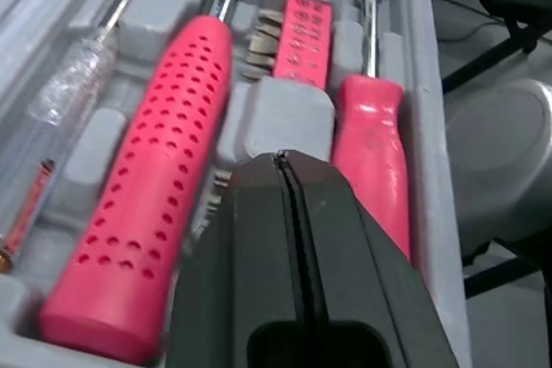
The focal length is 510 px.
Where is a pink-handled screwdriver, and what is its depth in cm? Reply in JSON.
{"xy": [369, 154], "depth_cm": 12.9}
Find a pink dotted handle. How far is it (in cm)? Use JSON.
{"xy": [105, 306], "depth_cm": 8.9}
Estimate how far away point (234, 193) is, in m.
0.07
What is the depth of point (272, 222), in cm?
6.8
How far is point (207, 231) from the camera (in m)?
0.08
